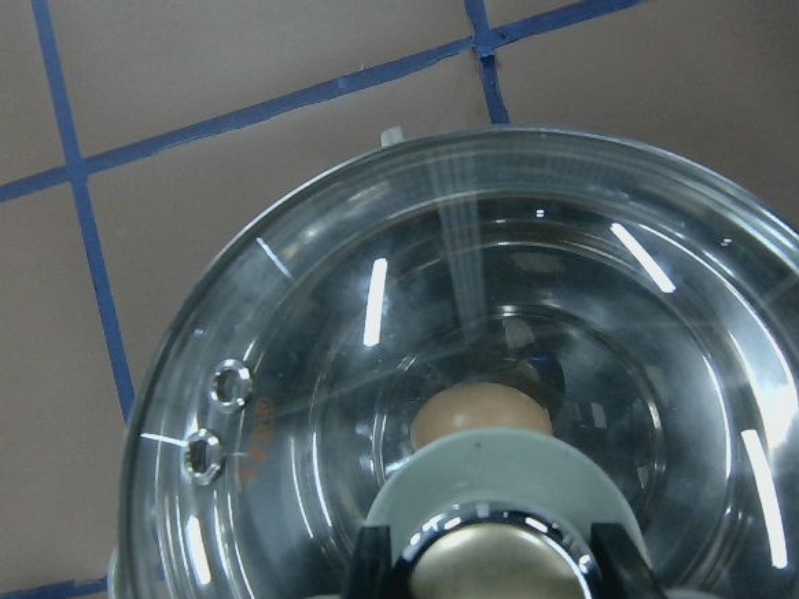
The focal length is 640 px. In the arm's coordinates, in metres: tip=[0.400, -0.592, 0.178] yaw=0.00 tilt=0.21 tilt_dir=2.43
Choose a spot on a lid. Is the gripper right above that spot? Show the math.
Lid: pixel (696, 346)
Going straight down, the gripper lands at: (490, 564)
Error right in the image ≈ 0.067 m
Error up in the image ≈ 0.054 m
Image right, in the arm's axes = (cos(yaw), sin(yaw)) = (cos(0.00), sin(0.00)) = (1.000, 0.000)
Image up, in the arm's axes = (-sin(yaw), cos(yaw)) = (0.000, 1.000)
Move = error right × image right + error up × image up = 0.067 × (1.000, 0.000) + 0.054 × (0.000, 1.000) = (0.067, 0.054) m
Goal = tip + move = (0.400, -0.592) + (0.067, 0.054) = (0.467, -0.538) m
Distance to move = √(0.067² + 0.054²) = 0.086 m
Lined up (within 0.02 m)? 0.086 ≥ 0.02, so no
